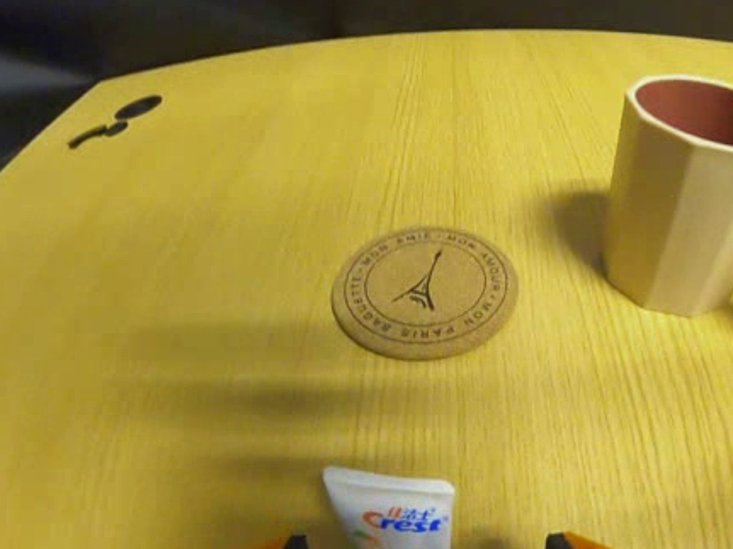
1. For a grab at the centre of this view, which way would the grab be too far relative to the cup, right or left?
left
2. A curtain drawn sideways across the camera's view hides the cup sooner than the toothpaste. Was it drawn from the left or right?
right
